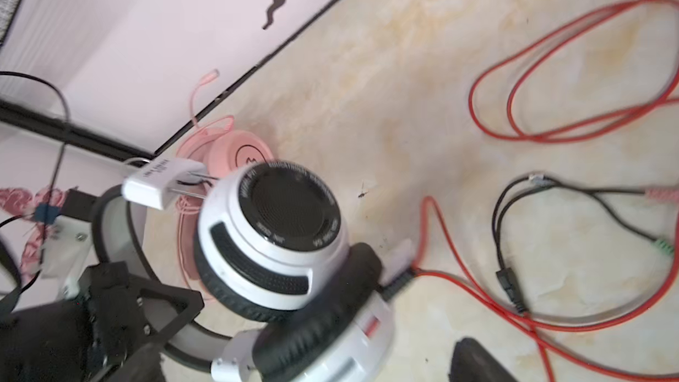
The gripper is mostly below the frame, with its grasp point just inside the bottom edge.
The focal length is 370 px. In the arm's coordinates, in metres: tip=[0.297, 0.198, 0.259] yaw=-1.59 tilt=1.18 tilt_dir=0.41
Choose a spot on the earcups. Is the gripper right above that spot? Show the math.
Earcups: at (267, 236)
Spot straight below the gripper: (567, 371)
Gap right in the picture ≈ -0.052 m
Gap up in the picture ≈ 0.050 m
Picture right, in the arm's axes = (cos(yaw), sin(yaw)) = (cos(-1.59), sin(-1.59)) = (-0.019, -1.000)
Picture up, in the arm's axes = (-sin(yaw), cos(yaw)) = (1.000, -0.019)
Move = gap right · picture right + gap up · picture up = -0.052 · (-0.019, -1.000) + 0.050 · (1.000, -0.019) = (0.051, 0.051) m
Goal = tip + move = (0.297, 0.198) + (0.051, 0.051) = (0.348, 0.249) m
Distance to move = √(0.051² + 0.051²) = 0.072 m
Lined up (within 0.02 m)? 0.072 ≥ 0.02, so no
